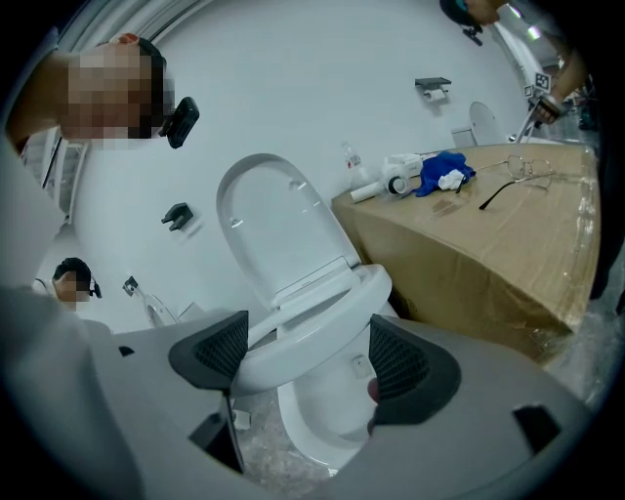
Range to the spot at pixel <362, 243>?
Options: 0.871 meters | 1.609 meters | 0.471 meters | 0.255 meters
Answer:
0.471 meters
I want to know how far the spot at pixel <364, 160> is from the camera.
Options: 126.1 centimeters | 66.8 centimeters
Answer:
66.8 centimeters
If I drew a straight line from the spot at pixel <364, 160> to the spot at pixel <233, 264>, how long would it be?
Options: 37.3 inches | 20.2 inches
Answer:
37.3 inches
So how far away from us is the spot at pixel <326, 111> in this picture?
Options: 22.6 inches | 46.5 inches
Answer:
22.6 inches
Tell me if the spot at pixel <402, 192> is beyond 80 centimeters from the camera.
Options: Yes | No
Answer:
No
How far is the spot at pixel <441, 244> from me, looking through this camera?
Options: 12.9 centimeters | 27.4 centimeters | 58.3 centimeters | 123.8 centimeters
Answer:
12.9 centimeters
